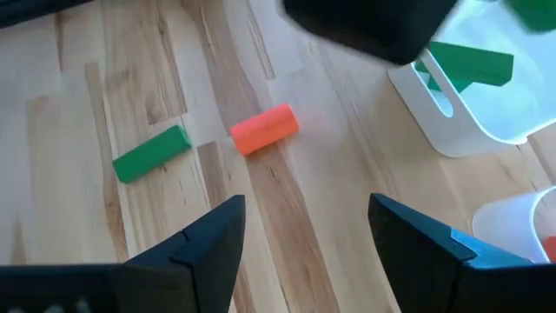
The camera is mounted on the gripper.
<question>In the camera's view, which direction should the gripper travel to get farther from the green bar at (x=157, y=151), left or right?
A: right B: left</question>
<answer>A: right</answer>
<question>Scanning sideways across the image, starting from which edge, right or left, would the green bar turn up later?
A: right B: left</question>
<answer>A: right</answer>
